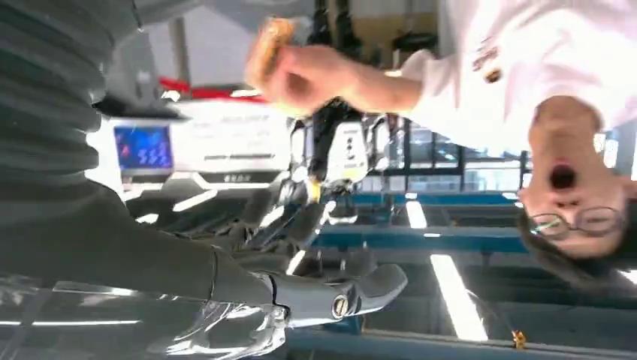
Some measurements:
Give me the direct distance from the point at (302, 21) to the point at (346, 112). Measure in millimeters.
1781 millimeters.
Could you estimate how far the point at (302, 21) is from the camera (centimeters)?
333 centimeters.
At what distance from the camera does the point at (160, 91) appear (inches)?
53 inches.
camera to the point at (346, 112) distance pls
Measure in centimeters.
207 centimeters.
